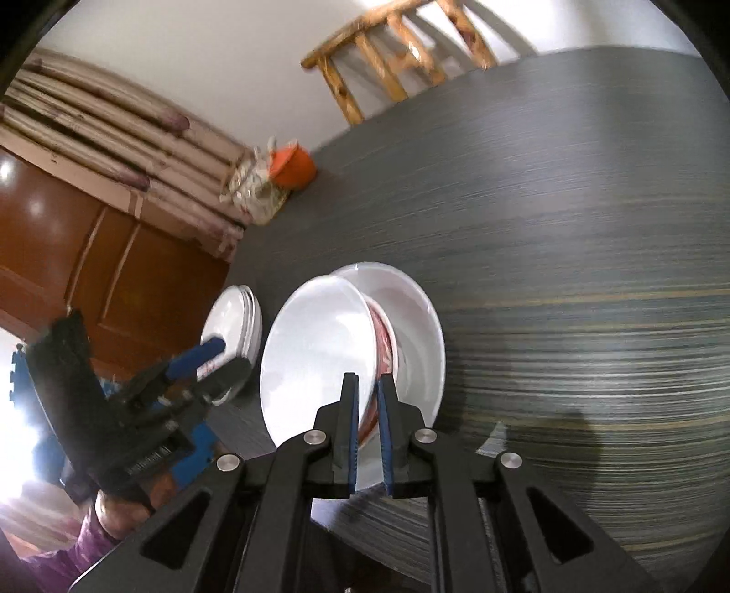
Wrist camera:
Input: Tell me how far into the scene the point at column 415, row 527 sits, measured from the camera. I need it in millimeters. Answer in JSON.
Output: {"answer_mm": 144}
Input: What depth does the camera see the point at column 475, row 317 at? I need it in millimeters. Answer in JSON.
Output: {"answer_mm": 180}
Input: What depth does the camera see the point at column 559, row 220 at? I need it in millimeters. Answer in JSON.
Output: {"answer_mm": 156}
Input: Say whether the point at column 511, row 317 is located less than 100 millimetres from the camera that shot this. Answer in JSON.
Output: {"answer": false}
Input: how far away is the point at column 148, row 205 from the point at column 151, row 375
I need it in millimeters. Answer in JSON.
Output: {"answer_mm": 838}
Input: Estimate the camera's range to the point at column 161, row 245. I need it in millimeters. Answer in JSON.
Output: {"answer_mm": 841}
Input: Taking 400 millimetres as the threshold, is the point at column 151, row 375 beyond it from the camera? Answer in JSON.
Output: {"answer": false}
